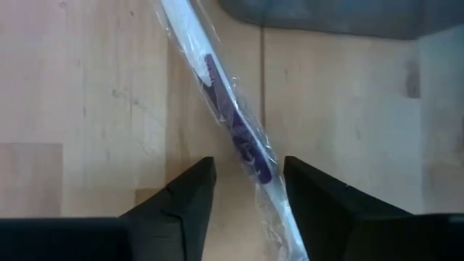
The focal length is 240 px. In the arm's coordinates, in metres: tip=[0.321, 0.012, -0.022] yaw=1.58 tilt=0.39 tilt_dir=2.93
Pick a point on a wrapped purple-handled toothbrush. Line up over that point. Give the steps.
Wrapped purple-handled toothbrush: pixel (235, 138)
Spot straight below the gripper: (254, 169)
Offset right in the image ≈ -0.010 m
Offset up in the image ≈ 0.014 m
Image right, in the arm's axes = (cos(yaw), sin(yaw)) = (cos(1.58), sin(1.58)) = (-0.009, 1.000)
Image up, in the arm's axes = (-sin(yaw), cos(yaw)) = (-1.000, -0.009)
Move = offset right * image right + offset up * image up = -0.010 * (-0.009, 1.000) + 0.014 * (-1.000, -0.009) = (-0.014, -0.010) m
New position = tip + move = (0.321, 0.012) + (-0.014, -0.010) = (0.307, 0.002) m
Distance to move = sqrt((-0.014)^2 + (-0.010)^2) = 0.017 m
Lined up to begin with (within 0.02 m)? 0.017 < 0.02, so yes
